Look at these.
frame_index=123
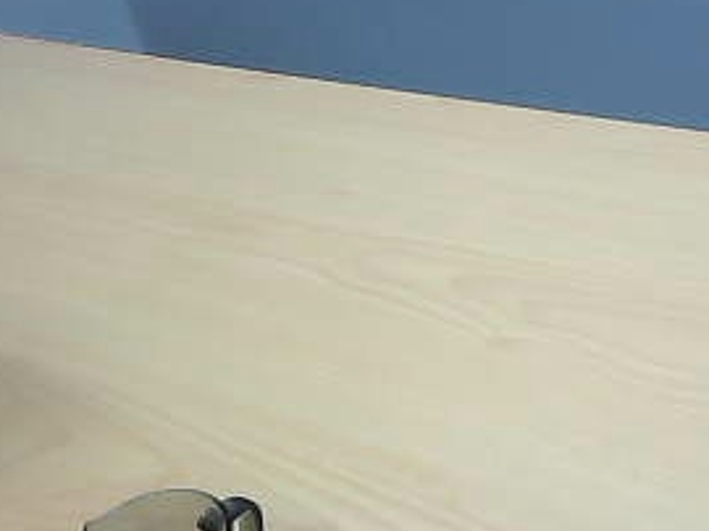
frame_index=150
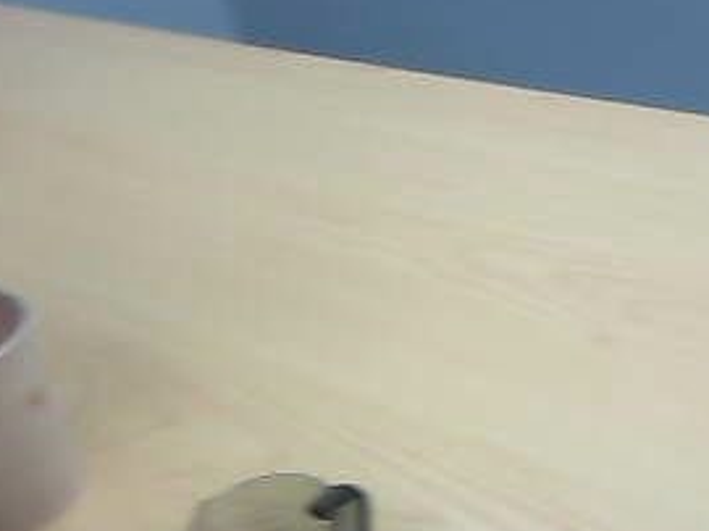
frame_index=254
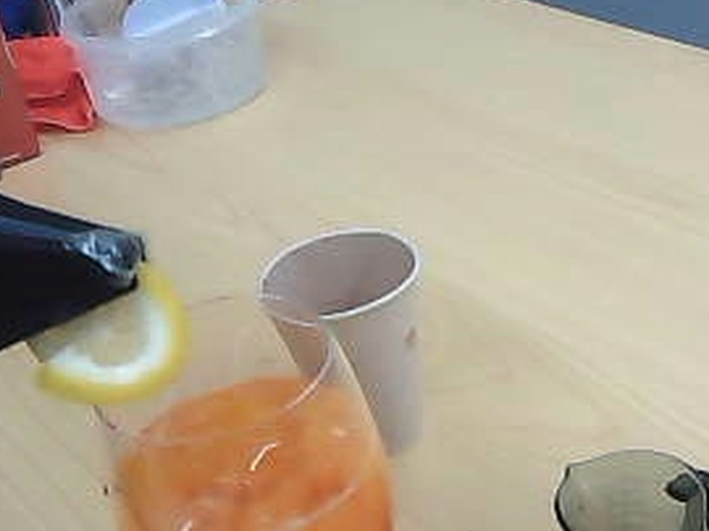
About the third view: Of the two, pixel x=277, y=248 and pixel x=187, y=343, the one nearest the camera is pixel x=187, y=343.
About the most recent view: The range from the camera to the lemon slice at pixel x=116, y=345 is 33.1 cm.
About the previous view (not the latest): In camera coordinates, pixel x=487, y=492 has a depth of 50.4 cm.
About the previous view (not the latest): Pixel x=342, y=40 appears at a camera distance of 242.4 cm.
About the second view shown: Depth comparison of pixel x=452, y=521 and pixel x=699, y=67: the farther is pixel x=699, y=67.
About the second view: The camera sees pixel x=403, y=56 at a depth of 230.0 cm.
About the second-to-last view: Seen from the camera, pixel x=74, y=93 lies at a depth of 100.4 cm.
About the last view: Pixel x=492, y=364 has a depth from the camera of 62.7 cm.
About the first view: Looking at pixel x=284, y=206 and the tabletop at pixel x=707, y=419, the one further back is pixel x=284, y=206.
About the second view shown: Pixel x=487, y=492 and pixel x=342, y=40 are 199.6 cm apart.
